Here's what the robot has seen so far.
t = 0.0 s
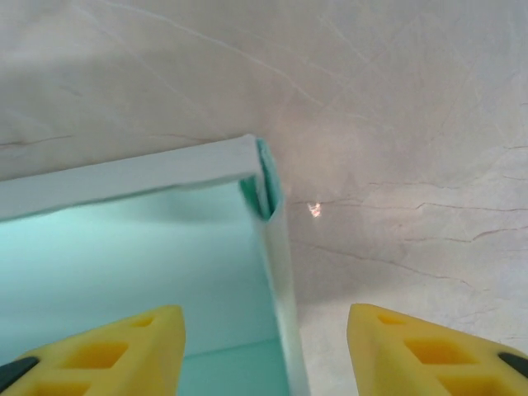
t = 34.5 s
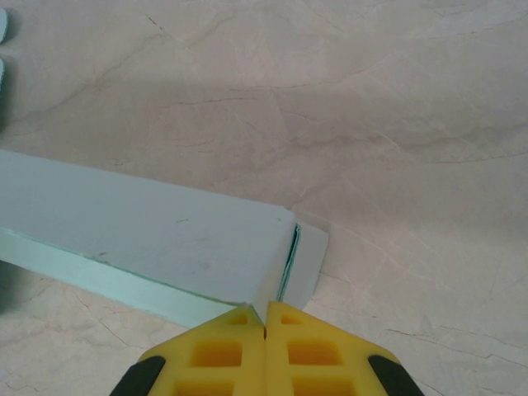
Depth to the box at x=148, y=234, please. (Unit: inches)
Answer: 4.3
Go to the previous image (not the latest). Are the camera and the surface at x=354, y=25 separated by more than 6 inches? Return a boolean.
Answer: False
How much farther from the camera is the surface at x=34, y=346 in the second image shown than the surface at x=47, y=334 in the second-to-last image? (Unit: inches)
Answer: 4.5
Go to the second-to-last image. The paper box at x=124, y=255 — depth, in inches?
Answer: 4.7
